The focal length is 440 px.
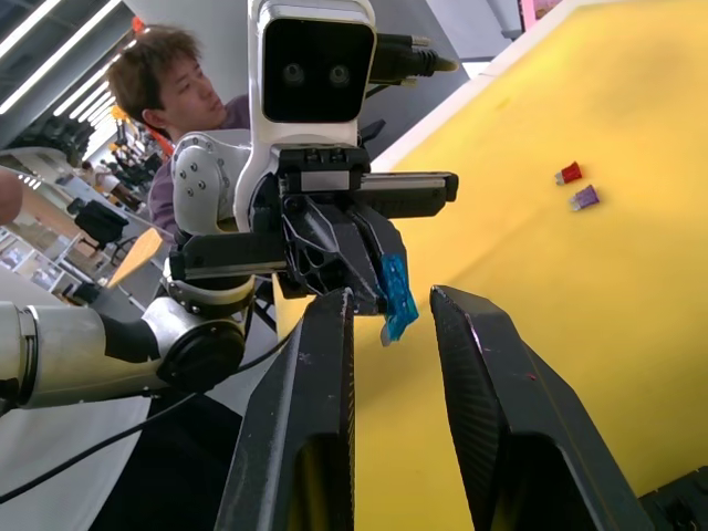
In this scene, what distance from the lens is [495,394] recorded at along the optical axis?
0.063m

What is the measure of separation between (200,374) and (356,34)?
0.907 feet

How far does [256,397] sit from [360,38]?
140 mm

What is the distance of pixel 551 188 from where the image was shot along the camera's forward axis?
357mm

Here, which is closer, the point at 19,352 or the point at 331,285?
the point at 331,285

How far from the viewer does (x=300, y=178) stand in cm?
16.9

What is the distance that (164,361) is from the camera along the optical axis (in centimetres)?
32.8

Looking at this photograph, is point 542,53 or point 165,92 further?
point 165,92

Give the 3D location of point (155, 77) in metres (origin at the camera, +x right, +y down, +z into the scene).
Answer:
(-0.401, -0.379, 0.869)

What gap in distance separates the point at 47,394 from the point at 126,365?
0.164 ft

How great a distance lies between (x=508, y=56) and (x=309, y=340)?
2.414 ft

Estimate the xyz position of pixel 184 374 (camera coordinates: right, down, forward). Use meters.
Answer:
(-0.130, 0.083, 0.332)

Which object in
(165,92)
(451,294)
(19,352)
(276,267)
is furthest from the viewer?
(165,92)

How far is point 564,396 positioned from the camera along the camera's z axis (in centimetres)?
6.4

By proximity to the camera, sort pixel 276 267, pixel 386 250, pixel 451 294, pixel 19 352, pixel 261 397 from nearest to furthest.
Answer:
pixel 261 397, pixel 451 294, pixel 386 250, pixel 276 267, pixel 19 352

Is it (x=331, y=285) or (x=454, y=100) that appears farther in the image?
(x=454, y=100)

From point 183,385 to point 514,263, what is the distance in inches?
10.62

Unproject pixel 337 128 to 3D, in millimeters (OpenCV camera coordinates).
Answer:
(-7, -57, 181)

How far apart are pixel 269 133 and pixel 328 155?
1.02 inches

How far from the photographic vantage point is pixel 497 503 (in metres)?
0.065

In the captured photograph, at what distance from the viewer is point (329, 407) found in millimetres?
60

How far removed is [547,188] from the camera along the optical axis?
14.20 inches

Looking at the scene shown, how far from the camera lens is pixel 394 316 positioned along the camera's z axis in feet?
0.348
